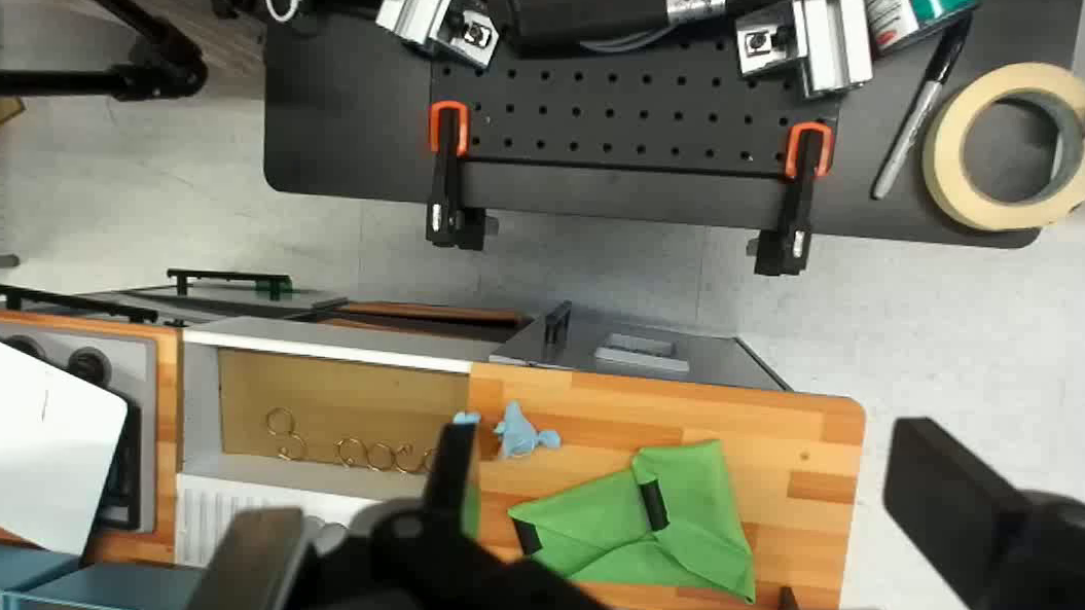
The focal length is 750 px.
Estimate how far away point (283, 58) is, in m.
0.780
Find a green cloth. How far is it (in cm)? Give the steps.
Location: (692, 515)
Endpoints: (519, 543), (739, 521)
Apparent size = √((739 - 519)² + (543 - 521)²) = 221 px
Actual size ≈ 23.4 cm
Depth = focal length × actual size / apparent size = 750 × 23.4 / 221 = 79.4 cm
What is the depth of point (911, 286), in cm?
129.4
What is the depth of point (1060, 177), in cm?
68.4
